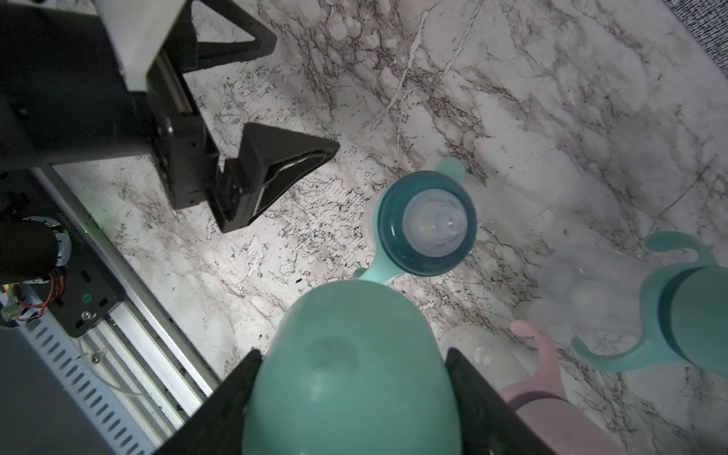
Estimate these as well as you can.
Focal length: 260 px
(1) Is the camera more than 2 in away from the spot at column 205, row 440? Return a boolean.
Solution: true
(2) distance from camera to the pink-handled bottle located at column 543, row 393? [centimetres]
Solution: 18.1 cm
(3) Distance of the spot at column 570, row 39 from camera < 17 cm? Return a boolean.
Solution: false
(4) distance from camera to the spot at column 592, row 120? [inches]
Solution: 12.7 in
